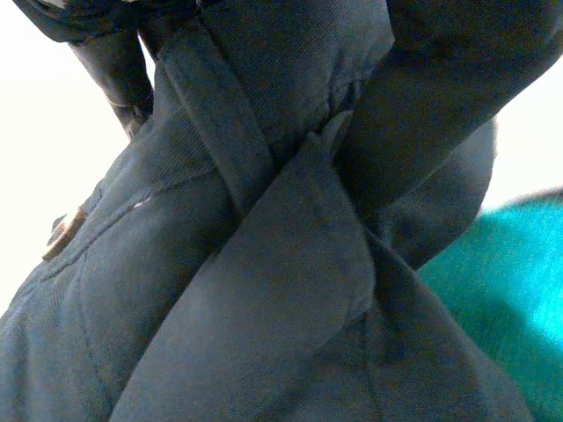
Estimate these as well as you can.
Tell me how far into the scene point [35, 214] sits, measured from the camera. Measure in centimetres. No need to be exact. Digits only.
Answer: 47
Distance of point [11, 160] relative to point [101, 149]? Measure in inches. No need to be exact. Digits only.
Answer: 5
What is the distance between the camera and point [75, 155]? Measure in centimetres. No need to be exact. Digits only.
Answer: 51
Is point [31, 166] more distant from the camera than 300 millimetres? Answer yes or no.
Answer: yes
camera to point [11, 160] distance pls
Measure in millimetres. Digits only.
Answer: 499
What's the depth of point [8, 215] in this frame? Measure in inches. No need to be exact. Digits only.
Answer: 18
